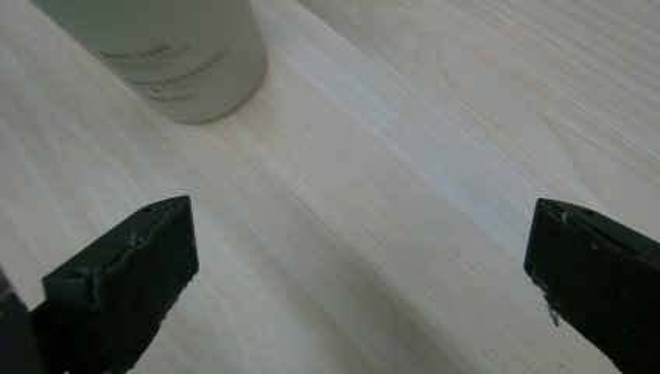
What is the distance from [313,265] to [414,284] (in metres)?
0.049

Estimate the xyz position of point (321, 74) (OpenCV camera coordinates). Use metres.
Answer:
(-0.005, -0.066, 0.199)

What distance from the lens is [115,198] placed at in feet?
0.608

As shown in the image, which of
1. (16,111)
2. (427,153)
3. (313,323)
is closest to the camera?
(313,323)

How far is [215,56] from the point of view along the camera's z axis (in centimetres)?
15.9

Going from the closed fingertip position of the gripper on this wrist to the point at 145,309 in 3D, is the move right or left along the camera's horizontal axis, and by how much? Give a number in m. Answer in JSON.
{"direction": "left", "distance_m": 0.046}

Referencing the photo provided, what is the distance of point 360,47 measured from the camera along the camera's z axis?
203mm

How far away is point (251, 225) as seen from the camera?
0.573ft

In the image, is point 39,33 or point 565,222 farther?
point 39,33

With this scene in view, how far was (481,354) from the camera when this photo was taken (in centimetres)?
14.9

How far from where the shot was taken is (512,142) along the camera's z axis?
17.8 centimetres

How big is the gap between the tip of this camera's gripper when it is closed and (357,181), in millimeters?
66

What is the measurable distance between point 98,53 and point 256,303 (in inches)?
5.07

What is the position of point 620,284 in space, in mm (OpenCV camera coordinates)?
(55, 18, 63)

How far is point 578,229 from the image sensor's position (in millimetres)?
72

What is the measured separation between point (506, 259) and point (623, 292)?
4.05 inches

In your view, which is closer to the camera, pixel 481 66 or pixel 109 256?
pixel 109 256

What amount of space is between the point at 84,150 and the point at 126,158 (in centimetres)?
2.8

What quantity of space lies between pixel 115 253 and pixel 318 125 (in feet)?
0.459

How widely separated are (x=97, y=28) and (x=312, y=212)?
0.117 m

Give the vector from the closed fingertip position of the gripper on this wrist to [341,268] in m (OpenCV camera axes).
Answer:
(-0.003, 0.033, 0.052)

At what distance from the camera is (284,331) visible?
158 millimetres

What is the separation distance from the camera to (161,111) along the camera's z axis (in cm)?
18.5

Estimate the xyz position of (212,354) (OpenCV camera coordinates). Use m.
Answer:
(-0.055, 0.078, 0.157)

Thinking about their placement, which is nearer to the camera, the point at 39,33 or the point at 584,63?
the point at 584,63

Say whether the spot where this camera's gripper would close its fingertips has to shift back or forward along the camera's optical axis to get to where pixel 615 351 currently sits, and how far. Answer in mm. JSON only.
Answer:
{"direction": "back", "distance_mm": 47}

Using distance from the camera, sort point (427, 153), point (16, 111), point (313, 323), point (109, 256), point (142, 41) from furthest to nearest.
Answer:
point (16, 111)
point (427, 153)
point (313, 323)
point (142, 41)
point (109, 256)
